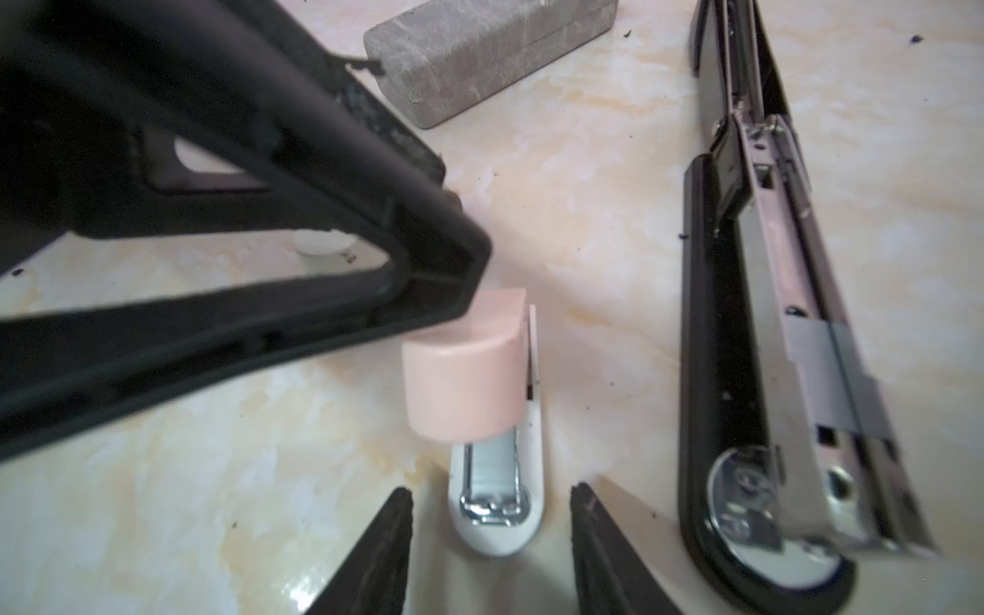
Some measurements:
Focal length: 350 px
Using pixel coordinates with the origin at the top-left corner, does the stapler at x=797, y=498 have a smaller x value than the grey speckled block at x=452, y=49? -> no
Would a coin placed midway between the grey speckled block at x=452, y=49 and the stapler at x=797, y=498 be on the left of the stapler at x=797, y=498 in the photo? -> yes
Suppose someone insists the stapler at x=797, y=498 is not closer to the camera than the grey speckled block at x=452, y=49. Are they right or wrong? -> wrong
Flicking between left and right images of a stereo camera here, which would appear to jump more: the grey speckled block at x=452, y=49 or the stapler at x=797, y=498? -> the stapler
